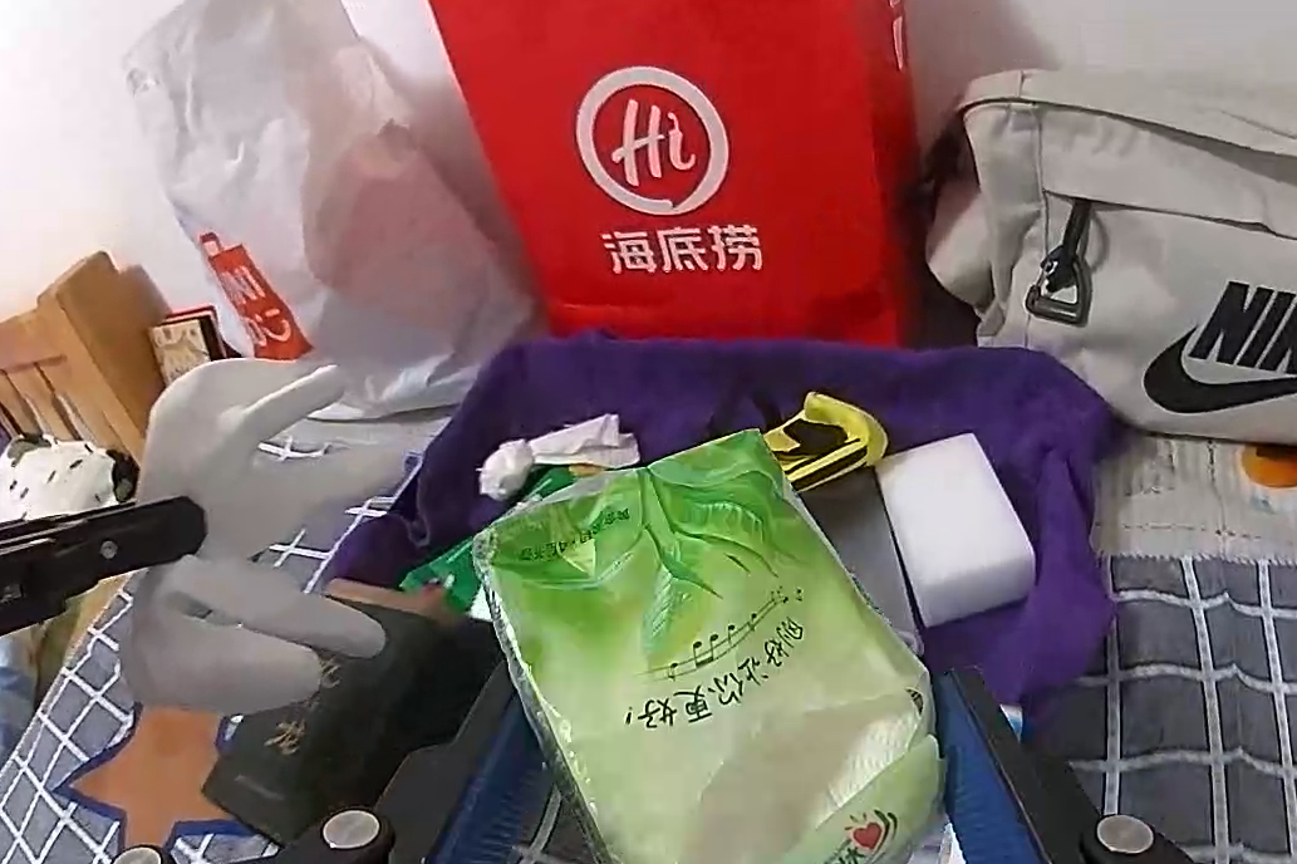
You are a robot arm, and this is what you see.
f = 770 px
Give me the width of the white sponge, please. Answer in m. Approximately 0.051 m.
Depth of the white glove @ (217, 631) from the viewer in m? Approximately 0.194 m.
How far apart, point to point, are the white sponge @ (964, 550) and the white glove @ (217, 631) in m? Approximately 0.270 m.
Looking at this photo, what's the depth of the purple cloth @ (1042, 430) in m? Approximately 0.342 m.
